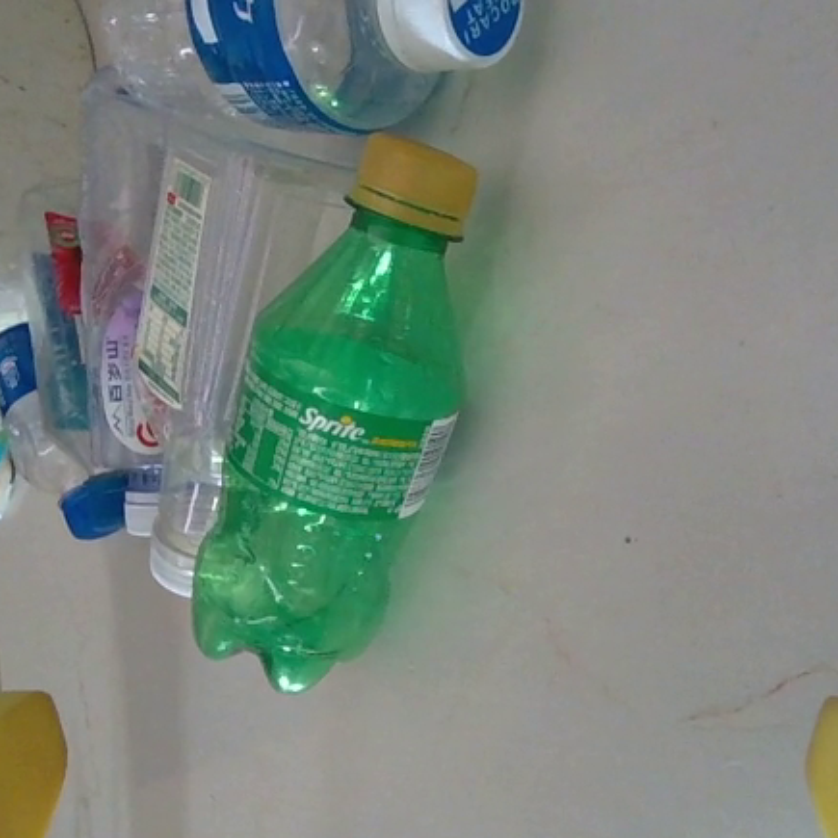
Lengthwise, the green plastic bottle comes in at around 6.1 in.
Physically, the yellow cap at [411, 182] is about 1.1 in in length.
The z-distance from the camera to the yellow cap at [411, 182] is 7.1 in.
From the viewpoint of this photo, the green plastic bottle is 7.3 in away.
